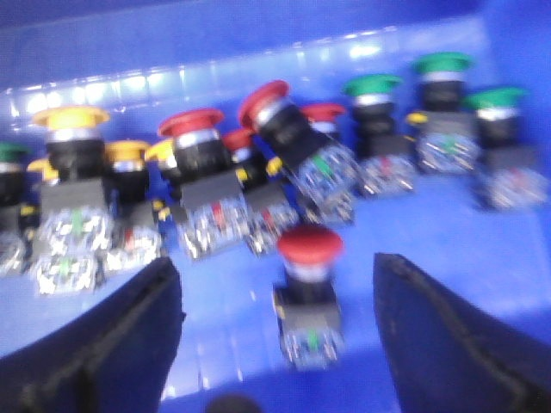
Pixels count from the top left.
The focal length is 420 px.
Depth-wise, the blue plastic crate or the red button @ 308,244: which comes first? Answer: the red button
Tell me the actual length of the red button @ 308,244. Round it. Answer: 4 centimetres
